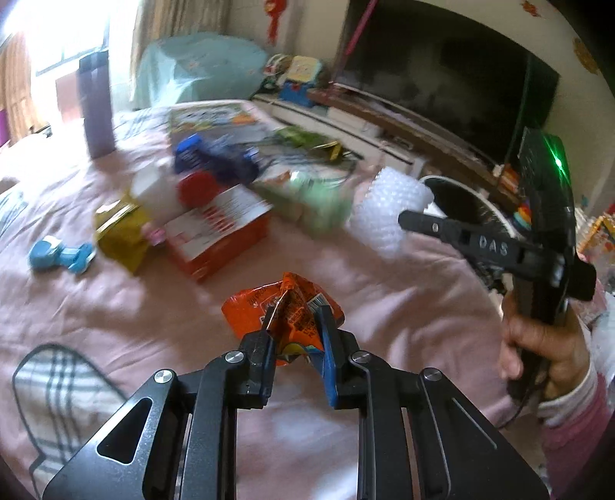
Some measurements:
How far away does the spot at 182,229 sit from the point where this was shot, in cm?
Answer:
16.8 cm
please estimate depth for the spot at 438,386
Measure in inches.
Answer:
2.3 in
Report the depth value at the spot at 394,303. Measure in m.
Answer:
0.185 m
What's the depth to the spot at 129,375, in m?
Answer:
0.111 m
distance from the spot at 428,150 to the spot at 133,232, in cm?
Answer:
114.3 cm
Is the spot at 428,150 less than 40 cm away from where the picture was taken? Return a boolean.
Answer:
false
